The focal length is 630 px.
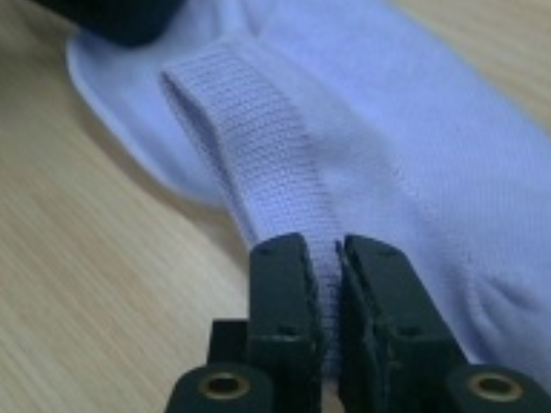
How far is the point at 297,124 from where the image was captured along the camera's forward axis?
0.10 meters

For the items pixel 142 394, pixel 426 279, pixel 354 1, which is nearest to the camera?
pixel 426 279

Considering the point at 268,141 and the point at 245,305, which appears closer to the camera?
the point at 268,141

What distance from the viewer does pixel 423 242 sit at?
103 millimetres

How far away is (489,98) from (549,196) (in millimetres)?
33

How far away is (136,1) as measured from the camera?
0.15 m

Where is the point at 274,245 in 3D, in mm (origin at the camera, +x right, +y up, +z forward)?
(0, -6, 97)

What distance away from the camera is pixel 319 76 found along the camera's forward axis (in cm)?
13.7

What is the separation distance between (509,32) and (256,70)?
0.08m

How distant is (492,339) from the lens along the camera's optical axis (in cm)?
9.3

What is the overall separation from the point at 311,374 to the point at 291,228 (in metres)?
0.04

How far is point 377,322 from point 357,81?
71 millimetres

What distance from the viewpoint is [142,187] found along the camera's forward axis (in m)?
0.15

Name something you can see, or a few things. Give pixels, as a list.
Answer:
- ribbed cuff band [265, 130]

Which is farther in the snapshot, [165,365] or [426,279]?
[165,365]

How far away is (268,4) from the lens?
0.16 metres

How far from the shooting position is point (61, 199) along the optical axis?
14.9cm

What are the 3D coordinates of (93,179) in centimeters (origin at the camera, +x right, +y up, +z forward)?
(-4.4, 0.6, 15.1)
